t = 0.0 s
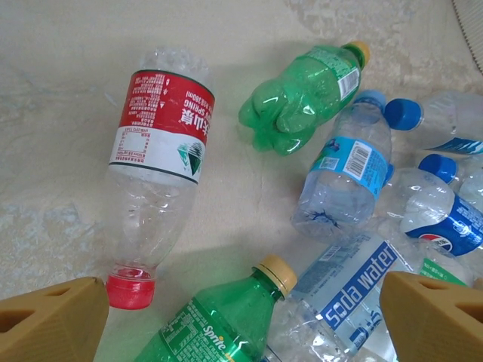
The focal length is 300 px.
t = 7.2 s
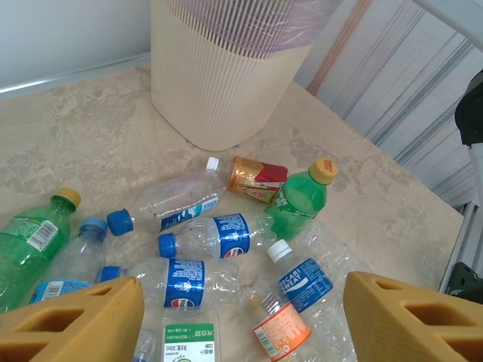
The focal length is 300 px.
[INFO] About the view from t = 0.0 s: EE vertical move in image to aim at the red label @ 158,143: up
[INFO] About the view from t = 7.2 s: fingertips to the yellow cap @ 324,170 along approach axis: 9.8 inches
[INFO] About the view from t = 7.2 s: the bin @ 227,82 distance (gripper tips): 14.1 inches
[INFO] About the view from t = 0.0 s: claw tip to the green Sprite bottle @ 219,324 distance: 4.0 inches
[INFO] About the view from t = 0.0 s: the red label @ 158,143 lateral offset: left by 2.0 inches
